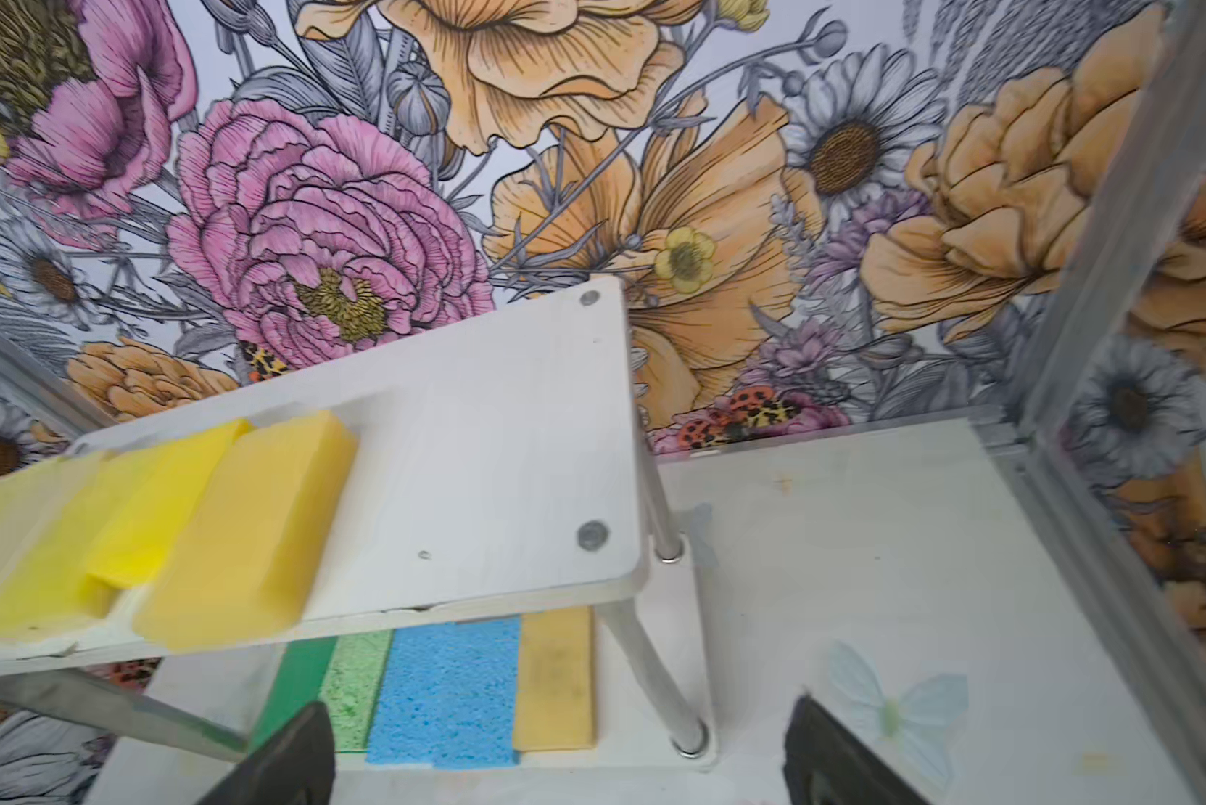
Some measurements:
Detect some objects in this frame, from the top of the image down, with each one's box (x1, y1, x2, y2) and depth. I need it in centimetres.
1. yellow sponge: [133, 411, 358, 651], 21.4 cm
2. yellow sponge: [87, 419, 253, 589], 28.4 cm
3. yellow sponge: [512, 607, 596, 751], 41.6 cm
4. blue sponge: [367, 618, 520, 769], 46.1 cm
5. green sponge: [249, 637, 337, 751], 52.3 cm

